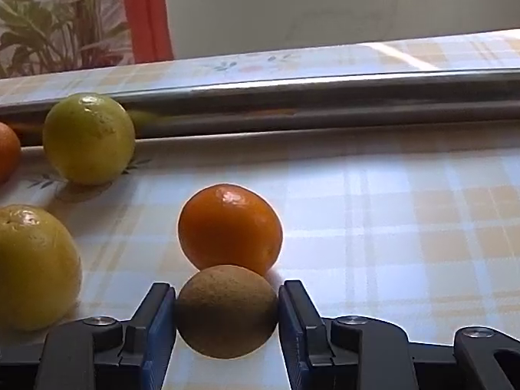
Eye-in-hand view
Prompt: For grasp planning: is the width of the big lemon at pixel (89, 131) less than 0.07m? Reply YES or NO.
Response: YES

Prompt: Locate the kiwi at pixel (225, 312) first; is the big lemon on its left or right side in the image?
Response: left

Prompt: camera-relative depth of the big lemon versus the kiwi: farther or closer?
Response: farther

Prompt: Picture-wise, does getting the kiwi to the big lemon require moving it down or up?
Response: up

